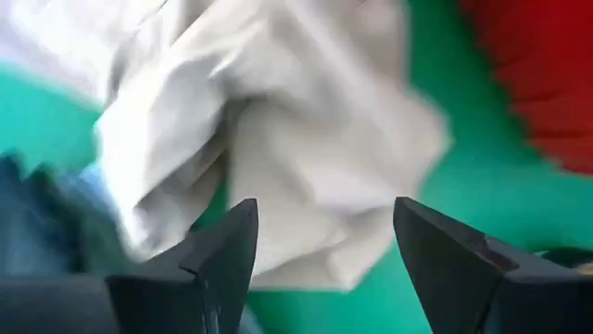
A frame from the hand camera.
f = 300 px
[request] Point (409, 280) closer than 54cm to the lens? (yes/no)
[reply] Yes.
[request] Can you tell how far point (397, 296) is from the camera?
[reply] 30.1cm.
[request] Distance, point (193, 263) to point (397, 296)?
[reply] 29.1cm.
[request] farther from camera: point (193, 263) or point (295, 276)?
[reply] Point (295, 276).
[request] What's the range from the camera to point (451, 211)?
[reply] 28.9cm.
[request] Tell me the distance from the viewpoint to point (39, 161).
[reply] 32.1cm.
